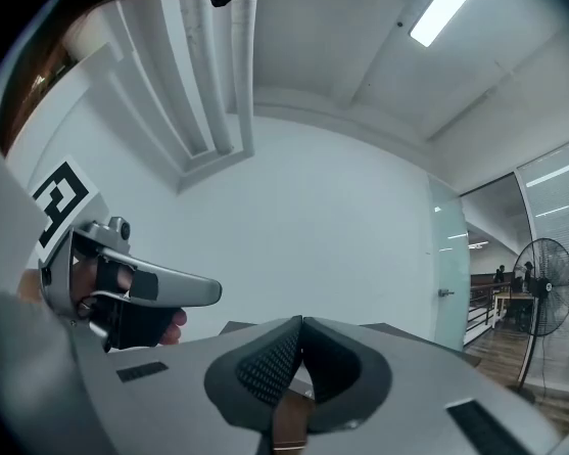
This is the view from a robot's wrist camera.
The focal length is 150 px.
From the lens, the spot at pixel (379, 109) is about 1.9 meters away.
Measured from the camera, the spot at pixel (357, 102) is 1.9 meters away.
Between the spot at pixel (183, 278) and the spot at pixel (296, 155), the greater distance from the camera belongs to the spot at pixel (296, 155).
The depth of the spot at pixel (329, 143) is 1.4 meters.
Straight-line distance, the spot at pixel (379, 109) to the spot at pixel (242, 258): 2.9 meters.
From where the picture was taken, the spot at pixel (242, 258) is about 1.1 meters away.
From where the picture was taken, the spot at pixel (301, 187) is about 1.3 meters away.
